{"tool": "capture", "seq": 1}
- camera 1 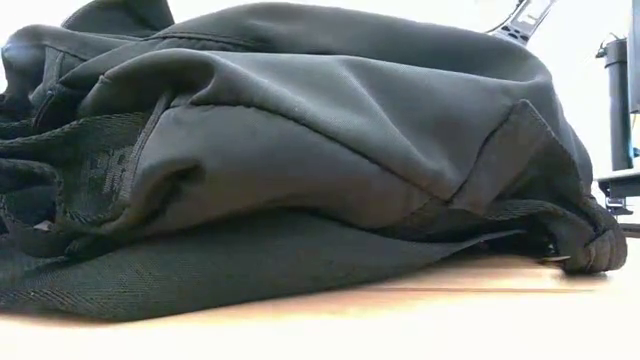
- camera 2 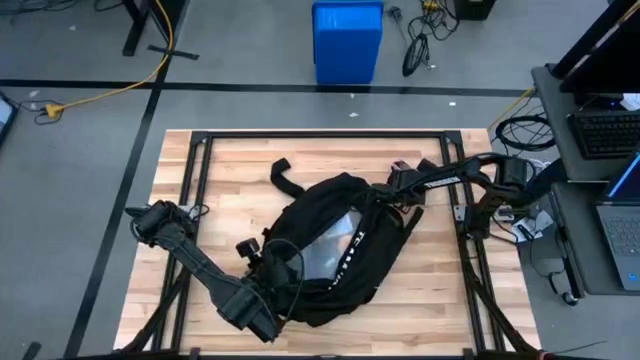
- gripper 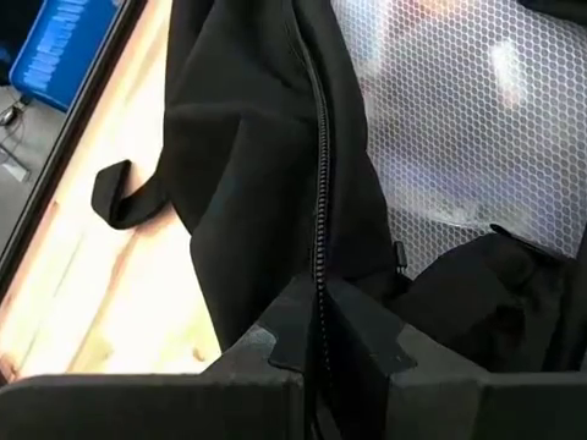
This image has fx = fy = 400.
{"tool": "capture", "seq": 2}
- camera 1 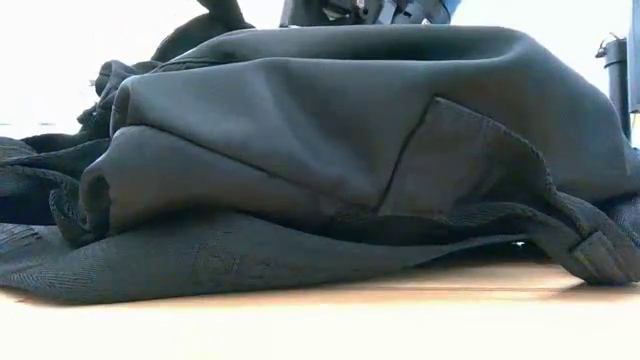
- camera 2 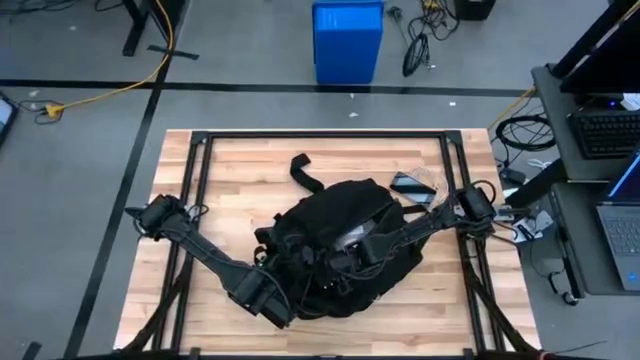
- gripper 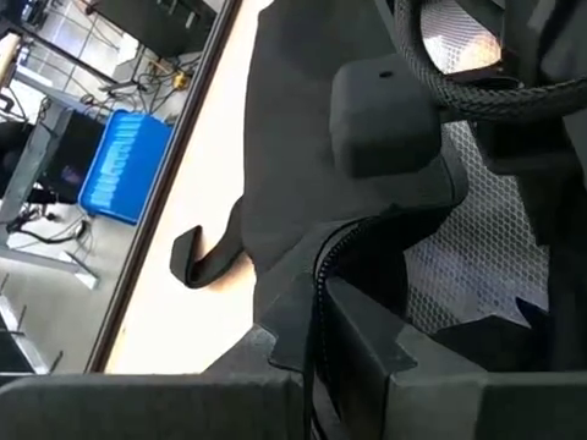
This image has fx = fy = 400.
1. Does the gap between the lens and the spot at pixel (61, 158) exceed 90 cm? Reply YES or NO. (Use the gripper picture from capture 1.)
NO
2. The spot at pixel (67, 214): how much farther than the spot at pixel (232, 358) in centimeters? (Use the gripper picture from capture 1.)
By about 42.3 cm.
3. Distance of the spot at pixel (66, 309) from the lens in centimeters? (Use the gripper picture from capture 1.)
Somewhere near 43.5 cm.
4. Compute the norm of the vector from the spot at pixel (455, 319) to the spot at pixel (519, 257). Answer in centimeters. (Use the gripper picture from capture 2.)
~5.1 cm
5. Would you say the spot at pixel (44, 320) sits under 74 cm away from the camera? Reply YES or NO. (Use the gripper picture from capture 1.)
YES
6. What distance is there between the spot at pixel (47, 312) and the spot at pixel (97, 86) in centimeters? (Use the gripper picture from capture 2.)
Just about 182.6 cm.
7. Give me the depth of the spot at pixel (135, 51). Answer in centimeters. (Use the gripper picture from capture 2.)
Its depth is about 296.0 cm.
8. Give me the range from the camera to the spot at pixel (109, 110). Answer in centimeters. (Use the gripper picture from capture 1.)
Looks like 49.7 cm.
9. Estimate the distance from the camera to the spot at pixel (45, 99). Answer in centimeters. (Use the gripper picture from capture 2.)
Looks like 237.4 cm.
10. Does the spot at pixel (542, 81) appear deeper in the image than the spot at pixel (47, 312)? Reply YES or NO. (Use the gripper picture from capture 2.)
NO
